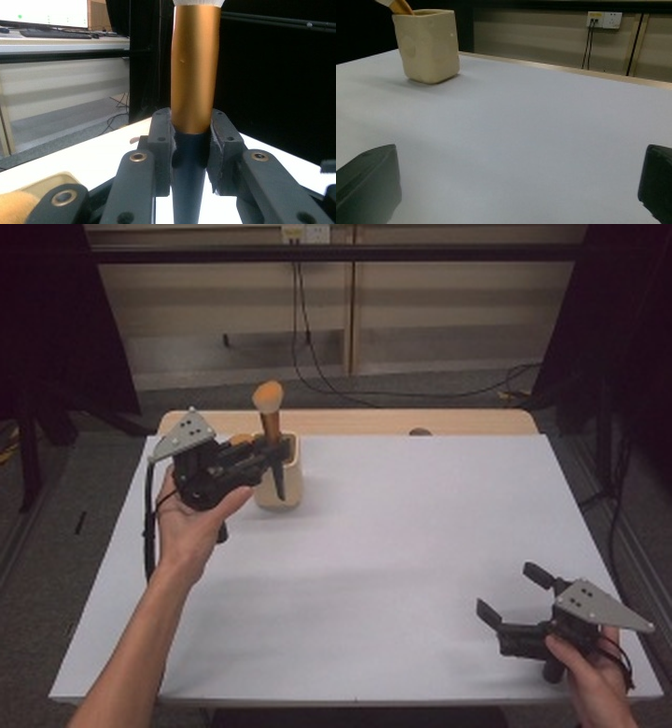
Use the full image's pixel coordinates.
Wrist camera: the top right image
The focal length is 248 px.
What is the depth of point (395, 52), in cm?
63.7
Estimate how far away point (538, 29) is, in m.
1.469
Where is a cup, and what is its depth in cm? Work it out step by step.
Location: (427, 45)
Edges: (398, 51), (458, 41)
Apparent span = √((458 - 398)² + (51 - 41)²) = 61 px
Actual span ≈ 10.1 cm
Depth = focal length · actual span / apparent span = 248 · 10.1 / 61 = 41.1 cm
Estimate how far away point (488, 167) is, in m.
0.229
